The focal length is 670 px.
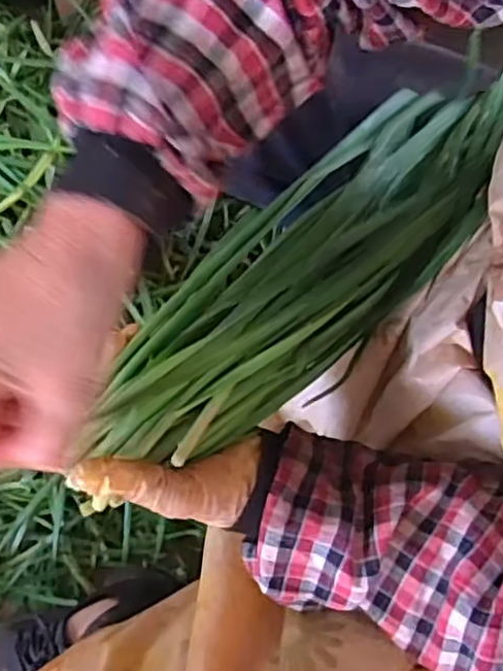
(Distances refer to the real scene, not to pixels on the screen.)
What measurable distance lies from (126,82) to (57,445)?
147 millimetres

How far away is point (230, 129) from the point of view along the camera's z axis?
1.032 ft

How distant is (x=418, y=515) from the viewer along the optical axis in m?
0.389

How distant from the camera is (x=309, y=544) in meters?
0.371

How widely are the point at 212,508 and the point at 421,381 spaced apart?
6.18 inches

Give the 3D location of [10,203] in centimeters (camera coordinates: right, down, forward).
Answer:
(-25.8, -14.1, 72.1)

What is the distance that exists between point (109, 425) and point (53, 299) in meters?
0.119

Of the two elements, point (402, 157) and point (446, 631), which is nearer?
point (446, 631)

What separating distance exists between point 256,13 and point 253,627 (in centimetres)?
33.6

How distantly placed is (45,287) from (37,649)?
1.718ft

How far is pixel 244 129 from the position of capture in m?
0.323

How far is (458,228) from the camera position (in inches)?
17.09

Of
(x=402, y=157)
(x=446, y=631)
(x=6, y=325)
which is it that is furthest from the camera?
(x=402, y=157)

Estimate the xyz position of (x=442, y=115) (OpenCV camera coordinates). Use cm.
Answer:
(13.2, -15.2, 46.9)

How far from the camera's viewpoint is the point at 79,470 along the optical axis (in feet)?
1.080

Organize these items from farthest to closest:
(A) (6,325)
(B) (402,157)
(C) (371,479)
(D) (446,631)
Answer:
(B) (402,157) → (C) (371,479) → (D) (446,631) → (A) (6,325)

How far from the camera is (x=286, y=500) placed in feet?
1.226

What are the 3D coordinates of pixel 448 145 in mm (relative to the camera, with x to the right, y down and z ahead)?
(135, -130, 463)

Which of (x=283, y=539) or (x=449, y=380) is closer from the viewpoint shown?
(x=283, y=539)

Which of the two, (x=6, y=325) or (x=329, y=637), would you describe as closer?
(x=6, y=325)

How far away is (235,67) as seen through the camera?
290mm

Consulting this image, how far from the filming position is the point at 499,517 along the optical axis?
1.230 feet

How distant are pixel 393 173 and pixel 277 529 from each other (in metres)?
0.235
